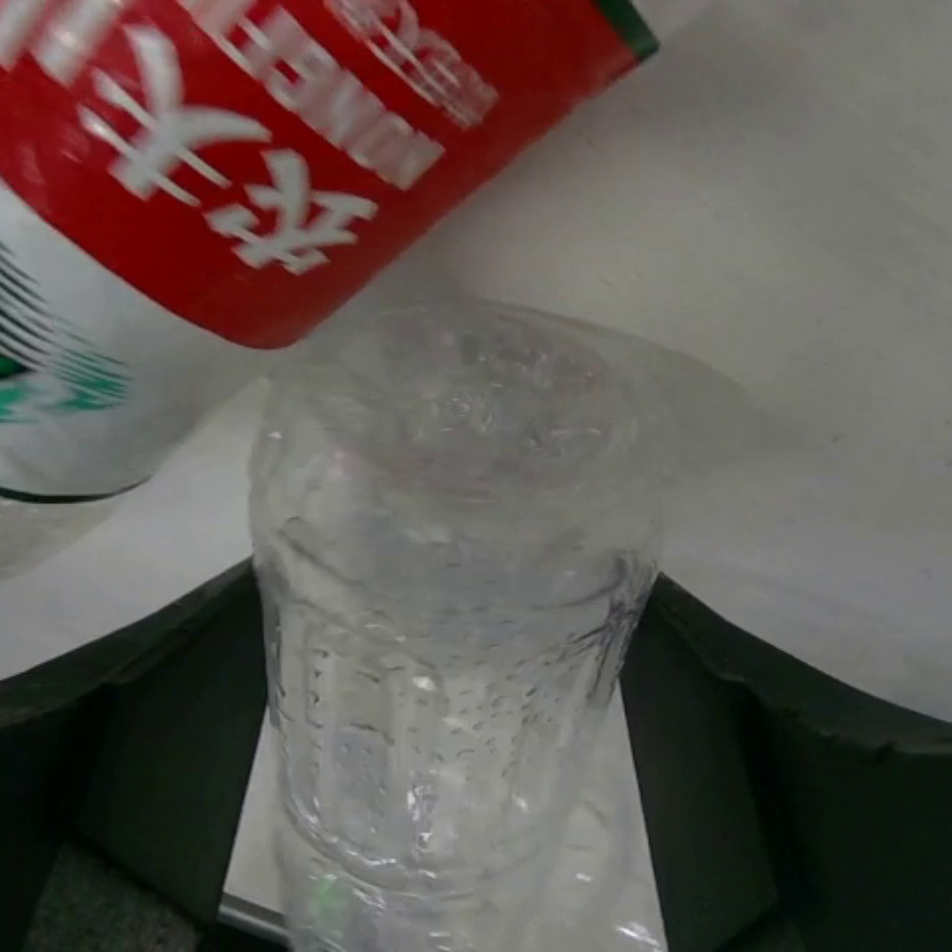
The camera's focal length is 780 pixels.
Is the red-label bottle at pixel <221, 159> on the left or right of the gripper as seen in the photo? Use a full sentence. The side of the gripper that the red-label bottle at pixel <221, 159> is on is the left.
